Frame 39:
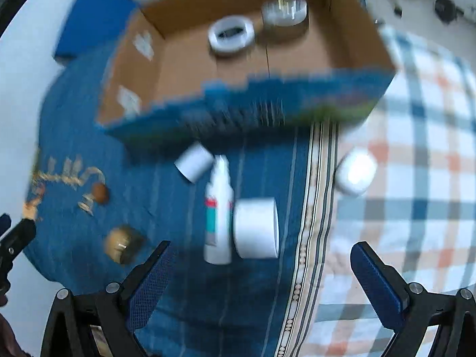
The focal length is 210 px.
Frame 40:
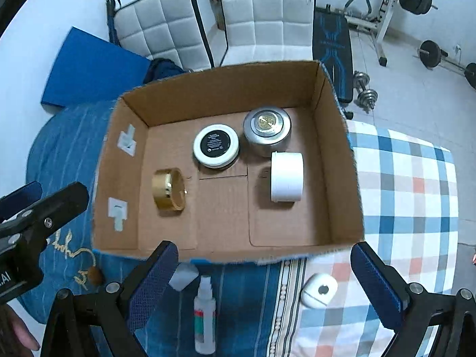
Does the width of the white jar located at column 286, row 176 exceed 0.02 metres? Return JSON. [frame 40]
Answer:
{"value": true}
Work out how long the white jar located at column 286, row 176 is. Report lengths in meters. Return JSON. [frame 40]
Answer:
{"value_m": 0.059}
